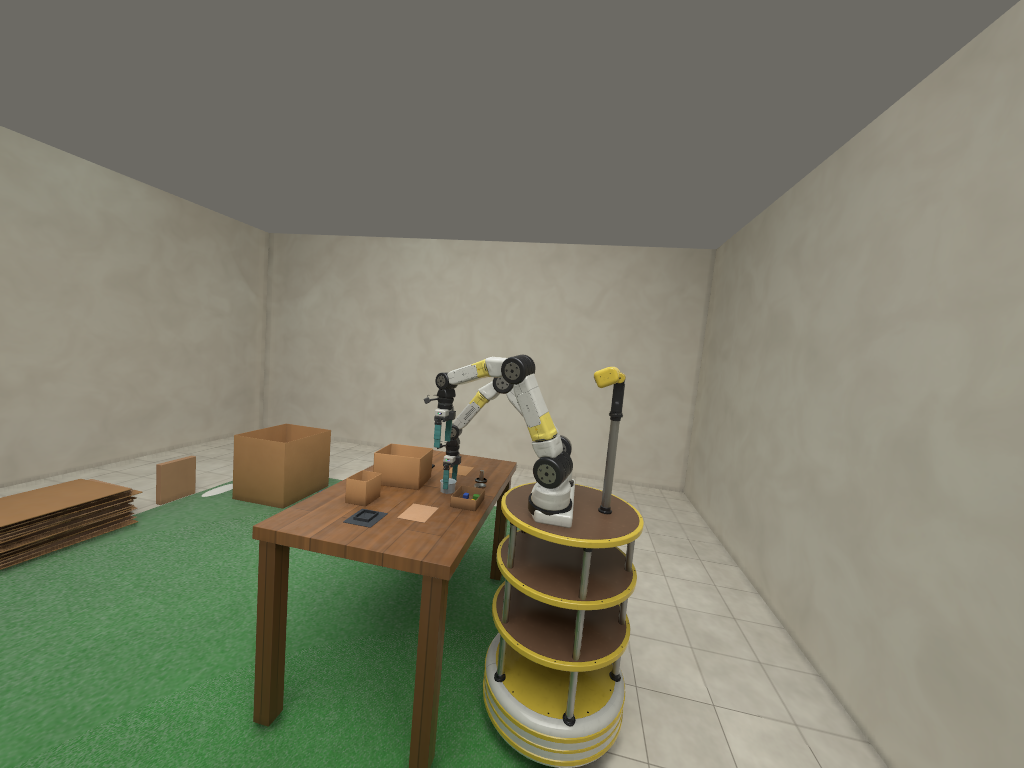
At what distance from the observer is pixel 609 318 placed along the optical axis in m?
4.54

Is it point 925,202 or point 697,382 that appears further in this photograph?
point 697,382

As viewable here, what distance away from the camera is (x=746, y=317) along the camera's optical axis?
3.26 m

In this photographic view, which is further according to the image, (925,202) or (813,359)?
(813,359)

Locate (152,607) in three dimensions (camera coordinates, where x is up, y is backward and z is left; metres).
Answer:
(-1.178, -1.950, 1.894)

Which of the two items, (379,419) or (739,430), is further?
(379,419)

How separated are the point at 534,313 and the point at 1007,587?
4.07 meters

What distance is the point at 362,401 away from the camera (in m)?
5.25

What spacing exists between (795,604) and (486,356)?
374.0 centimetres

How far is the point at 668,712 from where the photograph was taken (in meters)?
1.63

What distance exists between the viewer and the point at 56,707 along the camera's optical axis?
1416 mm

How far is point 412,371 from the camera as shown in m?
5.08

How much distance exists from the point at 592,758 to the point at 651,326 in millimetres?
3975

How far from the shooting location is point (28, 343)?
3.15 m

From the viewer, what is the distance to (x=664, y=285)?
14.416ft

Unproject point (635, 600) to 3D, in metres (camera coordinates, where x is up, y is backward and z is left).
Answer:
(-1.392, -2.380, -0.794)

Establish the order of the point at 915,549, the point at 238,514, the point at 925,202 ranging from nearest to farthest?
the point at 915,549, the point at 925,202, the point at 238,514

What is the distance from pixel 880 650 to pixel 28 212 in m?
6.32

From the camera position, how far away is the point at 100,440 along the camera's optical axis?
3.70 metres

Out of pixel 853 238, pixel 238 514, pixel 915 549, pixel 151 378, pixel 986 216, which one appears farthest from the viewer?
pixel 151 378

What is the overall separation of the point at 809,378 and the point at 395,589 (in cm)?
284.4

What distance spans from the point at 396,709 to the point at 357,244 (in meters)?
5.12

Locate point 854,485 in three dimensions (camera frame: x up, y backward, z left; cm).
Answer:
(-49.8, -181.5, -168.0)
